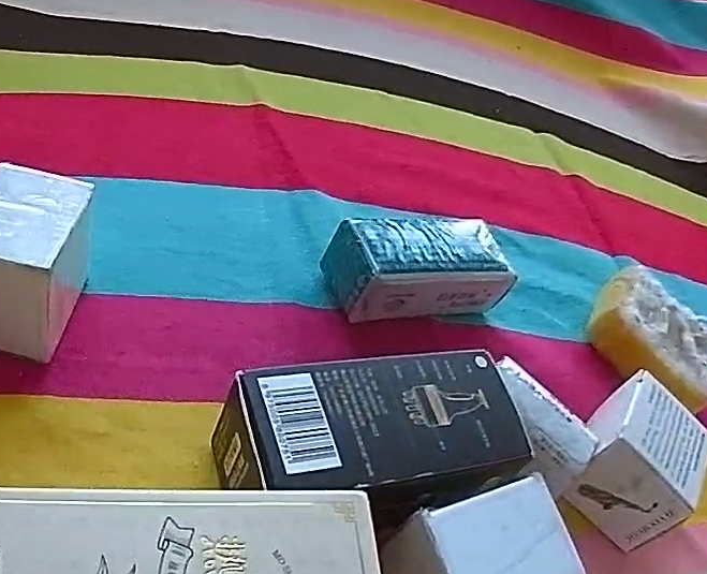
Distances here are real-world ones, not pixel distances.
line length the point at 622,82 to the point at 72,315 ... 53.5 cm
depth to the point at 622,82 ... 55.8 cm
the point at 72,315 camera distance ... 20.5 cm
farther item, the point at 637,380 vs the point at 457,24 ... the point at 457,24
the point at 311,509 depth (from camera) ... 13.4 cm
